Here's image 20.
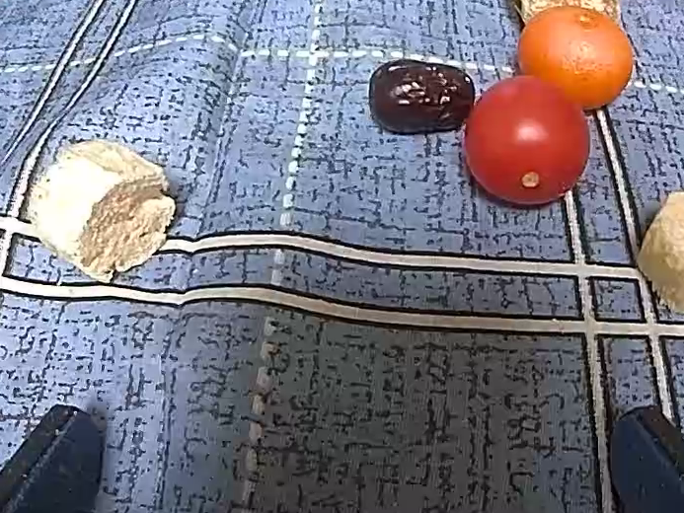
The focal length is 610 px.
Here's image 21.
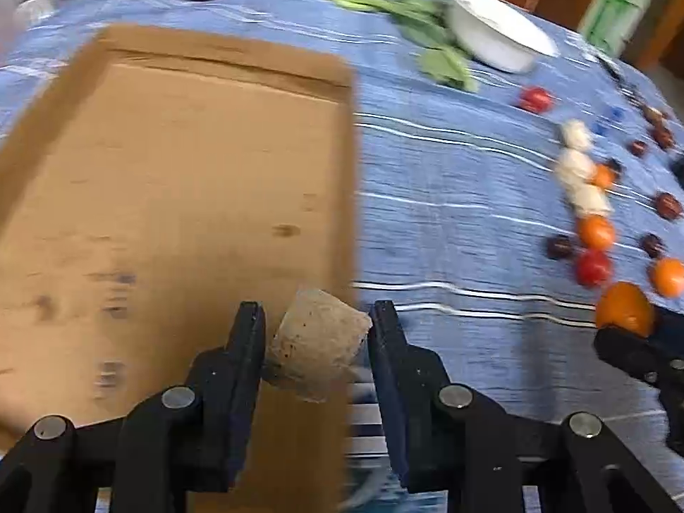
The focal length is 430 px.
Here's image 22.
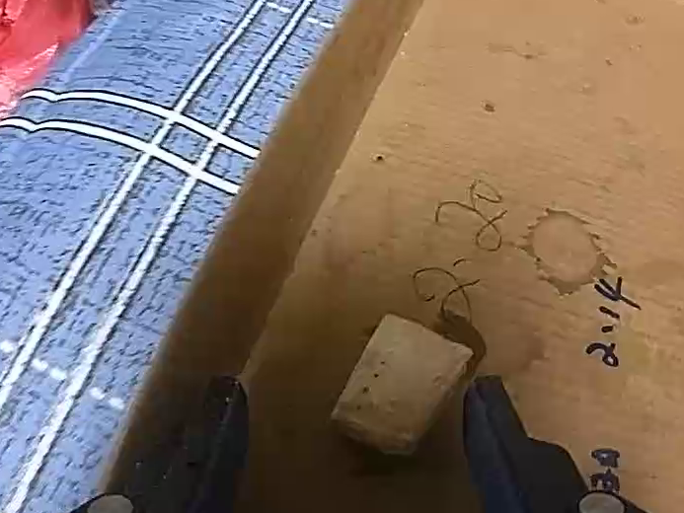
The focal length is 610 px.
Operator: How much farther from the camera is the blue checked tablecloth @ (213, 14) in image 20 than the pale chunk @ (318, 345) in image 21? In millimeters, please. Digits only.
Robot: 85
